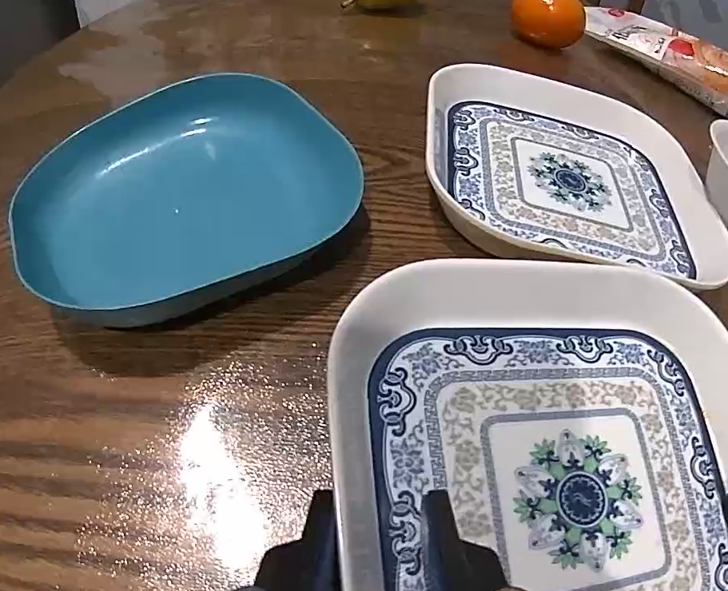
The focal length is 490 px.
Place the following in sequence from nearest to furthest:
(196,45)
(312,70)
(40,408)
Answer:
(40,408), (312,70), (196,45)

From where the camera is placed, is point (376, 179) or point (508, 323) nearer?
point (508, 323)

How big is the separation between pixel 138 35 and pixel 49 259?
267mm

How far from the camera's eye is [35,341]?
15.0 centimetres

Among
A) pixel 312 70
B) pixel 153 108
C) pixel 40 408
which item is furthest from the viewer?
pixel 312 70

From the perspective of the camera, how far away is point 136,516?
117 millimetres

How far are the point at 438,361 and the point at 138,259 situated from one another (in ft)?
0.377

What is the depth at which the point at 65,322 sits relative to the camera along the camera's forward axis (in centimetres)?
15.6

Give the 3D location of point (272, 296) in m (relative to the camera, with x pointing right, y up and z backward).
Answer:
(-0.031, 0.000, -0.166)

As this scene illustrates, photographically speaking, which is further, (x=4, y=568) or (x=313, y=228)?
(x=313, y=228)

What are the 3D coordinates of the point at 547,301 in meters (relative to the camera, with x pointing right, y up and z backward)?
(0.062, -0.001, -0.158)

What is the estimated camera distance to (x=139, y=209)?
0.613 feet

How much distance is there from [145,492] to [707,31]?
1795mm

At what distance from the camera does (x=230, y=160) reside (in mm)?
202

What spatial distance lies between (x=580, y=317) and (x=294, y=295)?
100 mm

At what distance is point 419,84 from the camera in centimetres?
27.3

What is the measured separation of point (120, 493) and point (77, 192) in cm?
13.6

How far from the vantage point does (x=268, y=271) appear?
0.148 meters

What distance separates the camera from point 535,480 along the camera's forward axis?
0.416ft

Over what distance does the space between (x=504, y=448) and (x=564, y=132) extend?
0.192 m

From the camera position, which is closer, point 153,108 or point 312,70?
point 153,108

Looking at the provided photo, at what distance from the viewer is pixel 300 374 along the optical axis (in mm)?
148

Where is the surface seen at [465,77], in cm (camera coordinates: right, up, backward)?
(5.3, 12.2, -24.8)
